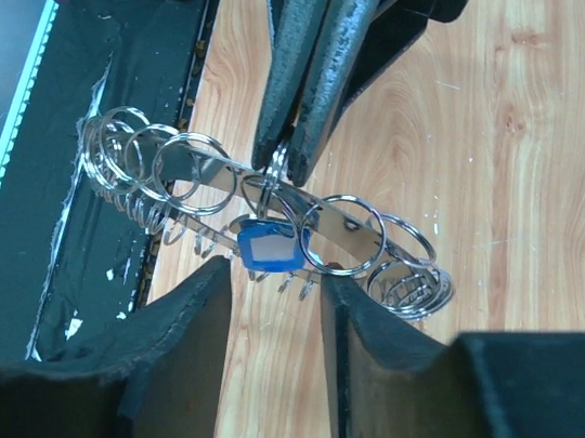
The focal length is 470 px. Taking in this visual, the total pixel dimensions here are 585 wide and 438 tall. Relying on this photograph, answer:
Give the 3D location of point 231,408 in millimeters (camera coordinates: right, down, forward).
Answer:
(-43, 134, 329)

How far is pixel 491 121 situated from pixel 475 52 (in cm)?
6.8

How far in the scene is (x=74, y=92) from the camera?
0.372m

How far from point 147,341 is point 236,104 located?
0.324 m

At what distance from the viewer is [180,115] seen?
0.380m

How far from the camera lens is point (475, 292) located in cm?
36.5

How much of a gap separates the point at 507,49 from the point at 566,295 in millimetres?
225

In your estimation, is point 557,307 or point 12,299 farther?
point 557,307

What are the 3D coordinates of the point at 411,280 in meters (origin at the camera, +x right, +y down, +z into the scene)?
(0.041, 0.022, 0.162)

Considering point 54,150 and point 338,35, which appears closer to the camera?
point 338,35

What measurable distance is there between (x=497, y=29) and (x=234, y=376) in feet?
1.252

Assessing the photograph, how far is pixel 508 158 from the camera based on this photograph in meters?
0.395

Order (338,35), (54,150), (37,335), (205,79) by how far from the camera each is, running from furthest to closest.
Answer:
(205,79) → (54,150) → (37,335) → (338,35)

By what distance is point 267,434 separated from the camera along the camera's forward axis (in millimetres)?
327

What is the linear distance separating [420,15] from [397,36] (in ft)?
0.040

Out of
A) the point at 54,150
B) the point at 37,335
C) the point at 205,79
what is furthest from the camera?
the point at 205,79

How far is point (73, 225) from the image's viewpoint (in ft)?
1.143

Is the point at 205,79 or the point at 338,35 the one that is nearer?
the point at 338,35

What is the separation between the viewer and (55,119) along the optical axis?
0.365 m

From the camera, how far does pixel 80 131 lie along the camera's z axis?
362 millimetres

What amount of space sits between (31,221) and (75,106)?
0.319ft

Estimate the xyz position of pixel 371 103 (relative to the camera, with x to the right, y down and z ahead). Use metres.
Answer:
(0.067, -0.099, 0.396)

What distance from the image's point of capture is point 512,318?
0.362 metres
